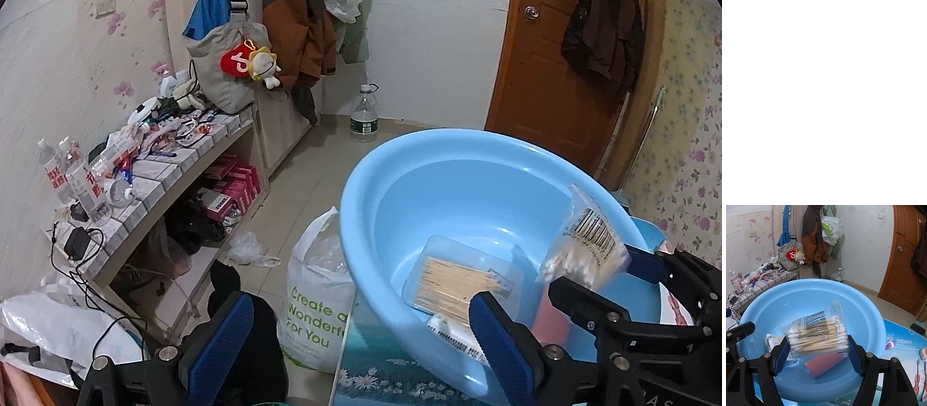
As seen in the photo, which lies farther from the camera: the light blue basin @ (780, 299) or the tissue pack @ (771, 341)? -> The light blue basin
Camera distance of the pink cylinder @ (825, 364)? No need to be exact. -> 0.14 m
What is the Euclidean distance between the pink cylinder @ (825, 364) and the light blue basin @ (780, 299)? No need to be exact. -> 0.18 m
